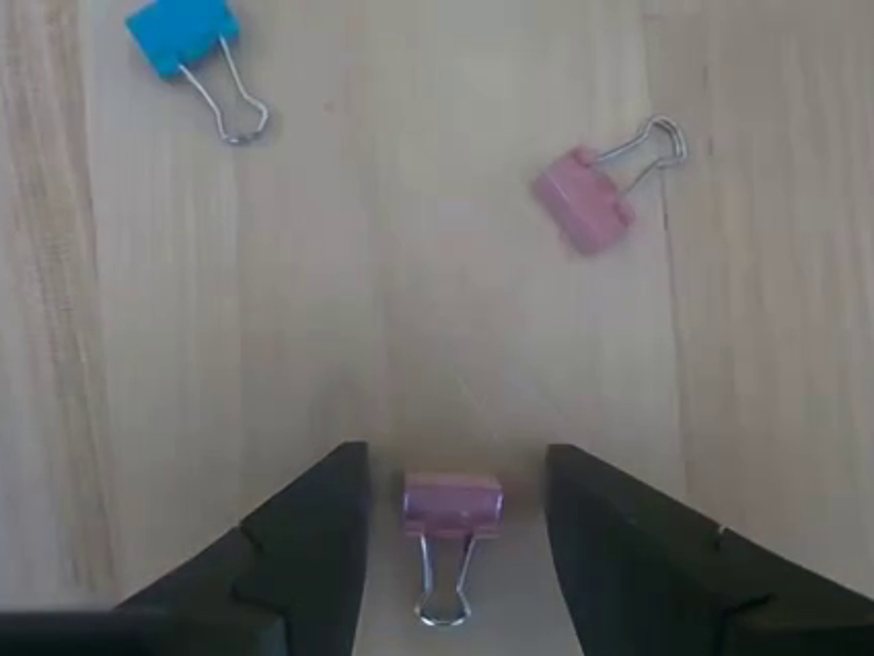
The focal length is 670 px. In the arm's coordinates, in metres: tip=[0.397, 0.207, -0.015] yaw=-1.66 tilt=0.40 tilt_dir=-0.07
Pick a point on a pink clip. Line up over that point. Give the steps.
Pink clip: at (453, 508)
Going straight down, the gripper lands at: (468, 481)
Error right in the image: about -0.004 m
Error up in the image: about -0.001 m
Image right, in the arm's axes = (cos(yaw), sin(yaw)) = (cos(-1.66), sin(-1.66)) = (-0.089, -0.996)
Image up, in the arm's axes = (-sin(yaw), cos(yaw)) = (0.996, -0.089)
Move = error right * image right + error up * image up = -0.004 * (-0.089, -0.996) + (-0.001) * (0.996, -0.089) = (-0.001, 0.004) m
Goal = tip + move = (0.397, 0.207) + (-0.001, 0.004) = (0.396, 0.211) m
Distance to move = sqrt((-0.001)^2 + 0.004^2) = 0.004 m
Lined up already (within 0.02 m)? 0.004 < 0.02, so yes
